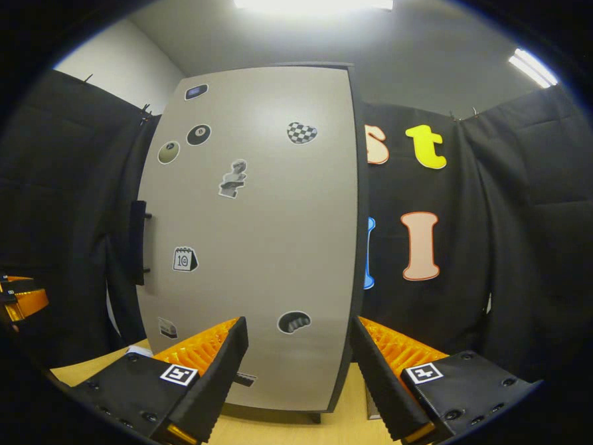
How much deeper does the spot at pixel (446, 113) sit in the image than the spot at pixel (467, 248) in centimeters?

18.0 centimetres behind.

Distance from the spot at pixel (467, 248) to the spot at pixel (446, 113) in centimeters?

Looks like 86.1 centimetres.

Estimate the true distance between the spot at pixel (260, 116) and the spot at pixel (442, 340). Give it in centimeters.

Somewhere around 103.9 centimetres.

Can you tell me whether the spot at pixel (370, 171) or the spot at pixel (363, 303) is closer to the camera?

It's the spot at pixel (363, 303).

Could you work out the distance between the spot at pixel (370, 171) and the spot at pixel (363, 303) in centimeters?

Somewhere around 58.8 centimetres.

